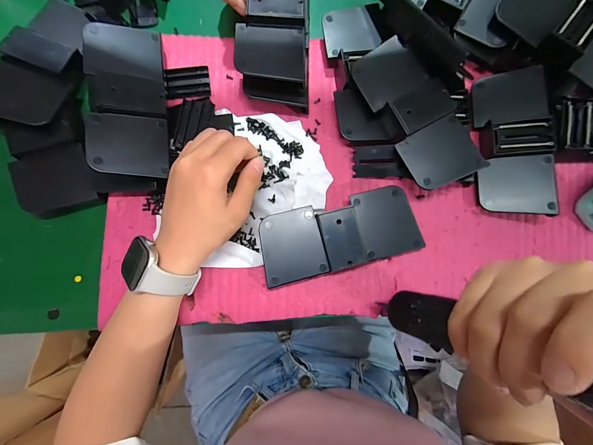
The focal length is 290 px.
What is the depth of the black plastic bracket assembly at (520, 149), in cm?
31.9
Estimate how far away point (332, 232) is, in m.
0.29
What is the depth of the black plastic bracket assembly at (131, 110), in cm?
29.0
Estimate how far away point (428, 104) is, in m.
0.29
